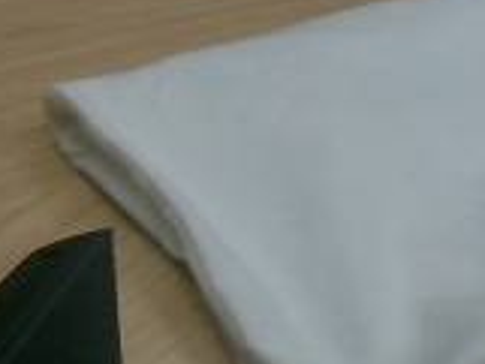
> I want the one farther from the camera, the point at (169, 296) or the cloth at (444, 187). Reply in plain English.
Comparing the cloth at (444, 187) and the point at (169, 296), the more distant object is the cloth at (444, 187).
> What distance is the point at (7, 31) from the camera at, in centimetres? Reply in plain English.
In camera coordinates, the point at (7, 31) has a depth of 28.2 centimetres.
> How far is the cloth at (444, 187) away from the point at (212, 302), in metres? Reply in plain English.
The actual distance between the cloth at (444, 187) and the point at (212, 302) is close to 0.106 metres.
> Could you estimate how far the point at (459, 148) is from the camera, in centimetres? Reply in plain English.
The z-distance from the camera to the point at (459, 148) is 25.5 centimetres.
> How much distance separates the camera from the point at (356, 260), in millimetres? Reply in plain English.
From where the picture was taken, the point at (356, 260) is about 198 millimetres away.
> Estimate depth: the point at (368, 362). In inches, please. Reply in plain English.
The range from the camera to the point at (368, 362) is 6.6 inches.
